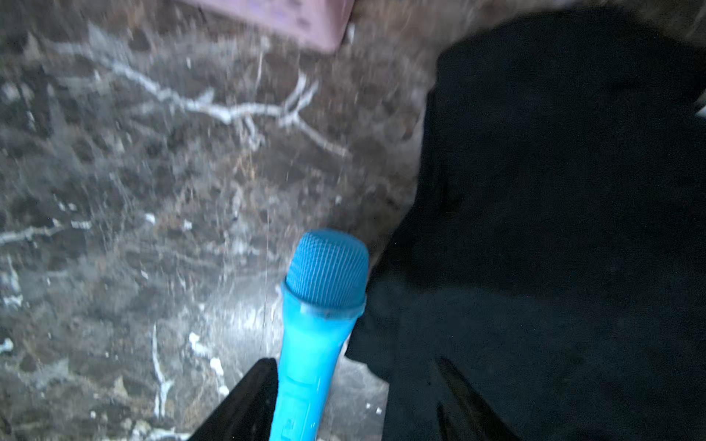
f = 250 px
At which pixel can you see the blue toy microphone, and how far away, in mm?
(x=324, y=286), 121 mm
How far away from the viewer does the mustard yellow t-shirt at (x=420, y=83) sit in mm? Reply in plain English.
I can't find the mustard yellow t-shirt in this picture.
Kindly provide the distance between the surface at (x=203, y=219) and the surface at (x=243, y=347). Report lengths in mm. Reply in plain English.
Measured point to point, the surface at (x=203, y=219) and the surface at (x=243, y=347) are 91 mm apart.
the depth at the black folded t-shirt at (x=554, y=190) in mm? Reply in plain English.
The black folded t-shirt at (x=554, y=190) is at a depth of 137 mm.
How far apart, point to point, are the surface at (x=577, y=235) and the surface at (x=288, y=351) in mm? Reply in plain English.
The actual distance between the surface at (x=577, y=235) and the surface at (x=288, y=351) is close to 169 mm.
